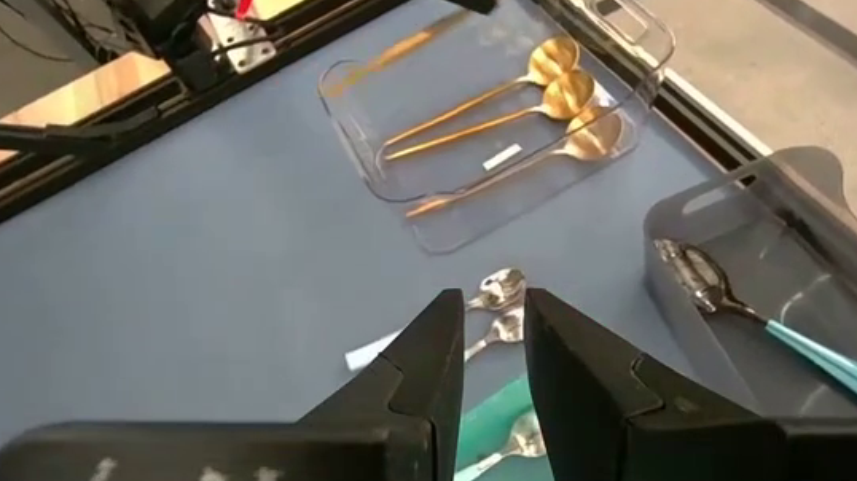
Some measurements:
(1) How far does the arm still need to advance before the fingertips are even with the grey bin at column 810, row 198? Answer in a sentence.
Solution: The approach depth from the fingertips to the grey bin at column 810, row 198 is about 24.8 centimetres.
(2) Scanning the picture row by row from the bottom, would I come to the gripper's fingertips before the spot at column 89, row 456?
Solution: No.
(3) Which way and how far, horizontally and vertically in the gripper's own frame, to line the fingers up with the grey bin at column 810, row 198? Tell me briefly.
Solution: It's 23.8 centimetres to the right and 5.2 centimetres down.
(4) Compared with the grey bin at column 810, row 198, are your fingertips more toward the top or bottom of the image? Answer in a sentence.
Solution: The fingertips are closer to the bottom edge than the grey bin at column 810, row 198.
